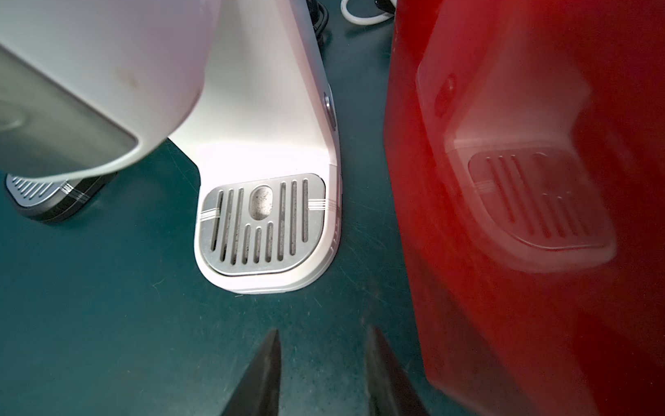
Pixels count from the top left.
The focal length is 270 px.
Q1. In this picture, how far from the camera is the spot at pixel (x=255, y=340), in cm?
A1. Approximately 19.7 centimeters.

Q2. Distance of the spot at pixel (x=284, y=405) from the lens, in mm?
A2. The depth is 179 millimeters.

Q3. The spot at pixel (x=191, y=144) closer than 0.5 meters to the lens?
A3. yes

